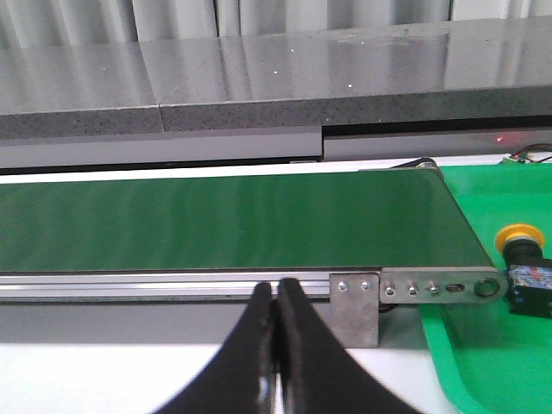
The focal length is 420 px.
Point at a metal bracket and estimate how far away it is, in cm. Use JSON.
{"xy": [356, 305], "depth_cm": 28.6}
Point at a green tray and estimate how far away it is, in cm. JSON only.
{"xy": [510, 363], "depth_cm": 28.1}
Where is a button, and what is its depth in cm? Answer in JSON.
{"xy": [520, 257], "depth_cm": 33.5}
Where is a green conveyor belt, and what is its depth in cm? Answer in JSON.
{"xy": [223, 220], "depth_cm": 34.9}
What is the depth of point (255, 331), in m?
0.086
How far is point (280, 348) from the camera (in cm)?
9.3
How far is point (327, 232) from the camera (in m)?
0.321
